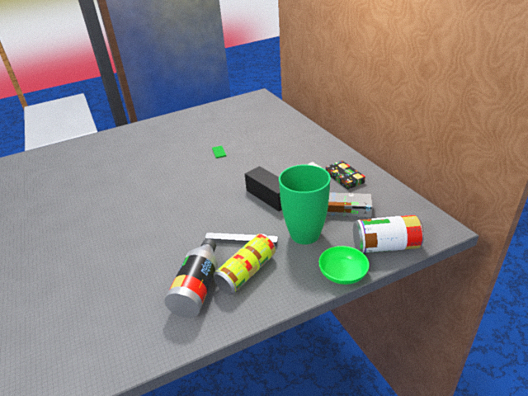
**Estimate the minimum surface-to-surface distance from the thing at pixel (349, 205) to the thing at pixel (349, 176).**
5.4 cm.

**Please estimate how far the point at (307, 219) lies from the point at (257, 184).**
21.6 cm.

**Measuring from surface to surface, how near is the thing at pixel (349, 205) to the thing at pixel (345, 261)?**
12.7 cm.

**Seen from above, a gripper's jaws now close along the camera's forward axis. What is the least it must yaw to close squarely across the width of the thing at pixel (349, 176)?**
61°.

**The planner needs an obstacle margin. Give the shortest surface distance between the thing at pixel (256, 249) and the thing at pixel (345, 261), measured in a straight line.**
8.9 cm.

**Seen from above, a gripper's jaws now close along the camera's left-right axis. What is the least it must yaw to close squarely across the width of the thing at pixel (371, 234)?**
89°.

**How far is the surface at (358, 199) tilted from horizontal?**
0°.

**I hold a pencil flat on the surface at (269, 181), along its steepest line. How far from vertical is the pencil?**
89°.

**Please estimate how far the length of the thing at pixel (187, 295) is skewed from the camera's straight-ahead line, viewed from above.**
14°.

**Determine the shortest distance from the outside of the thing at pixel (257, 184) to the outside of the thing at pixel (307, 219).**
5.7 cm.

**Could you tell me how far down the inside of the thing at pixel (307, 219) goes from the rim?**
14.5 cm.

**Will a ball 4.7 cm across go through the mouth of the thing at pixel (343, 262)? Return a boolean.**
True

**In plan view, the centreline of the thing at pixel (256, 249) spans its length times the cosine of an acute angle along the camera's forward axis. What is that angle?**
40°.

